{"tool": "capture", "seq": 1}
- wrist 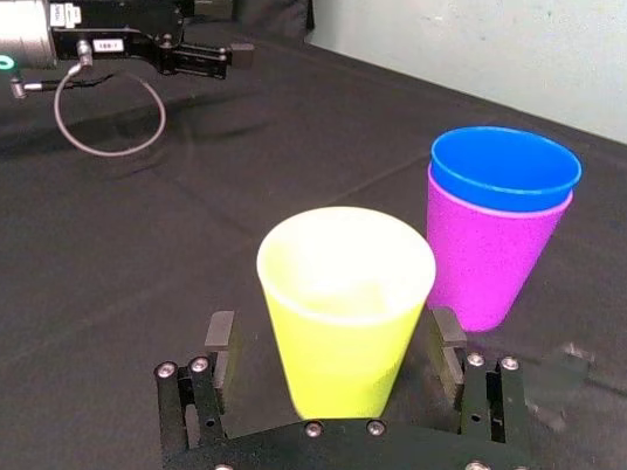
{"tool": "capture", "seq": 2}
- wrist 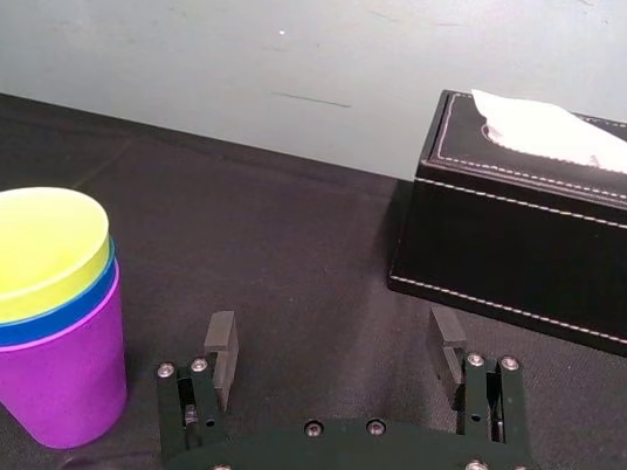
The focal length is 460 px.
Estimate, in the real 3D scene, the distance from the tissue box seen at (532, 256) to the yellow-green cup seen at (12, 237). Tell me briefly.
Straight line: 25.7 cm.
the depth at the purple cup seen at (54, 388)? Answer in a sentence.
It's 16.9 cm away.
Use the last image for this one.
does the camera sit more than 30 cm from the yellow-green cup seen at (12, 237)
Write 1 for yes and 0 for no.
0
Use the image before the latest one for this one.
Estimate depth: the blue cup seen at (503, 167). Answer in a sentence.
That's 23.7 cm.
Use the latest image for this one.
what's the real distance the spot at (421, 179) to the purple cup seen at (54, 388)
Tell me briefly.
About 19.8 cm.
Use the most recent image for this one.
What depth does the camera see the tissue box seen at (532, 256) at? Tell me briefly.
Roughly 25.8 cm from the viewpoint.
